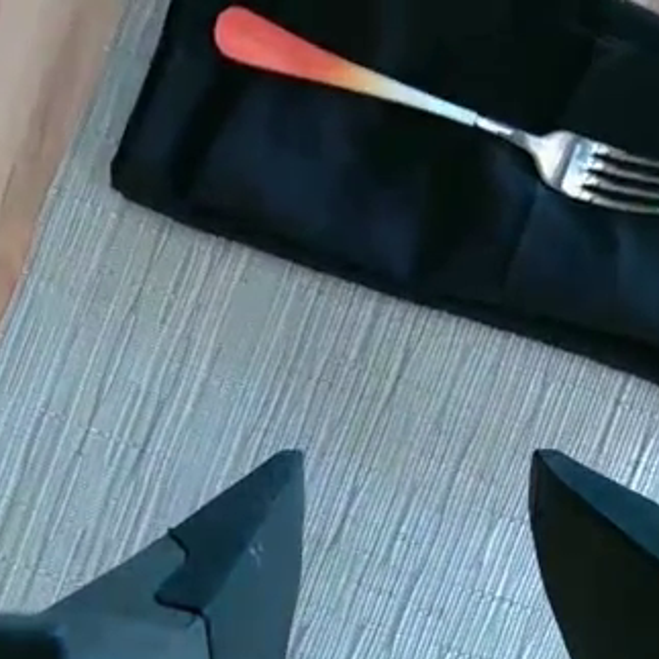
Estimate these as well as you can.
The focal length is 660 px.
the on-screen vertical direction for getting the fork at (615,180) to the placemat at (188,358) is down
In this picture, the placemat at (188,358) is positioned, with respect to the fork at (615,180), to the left.
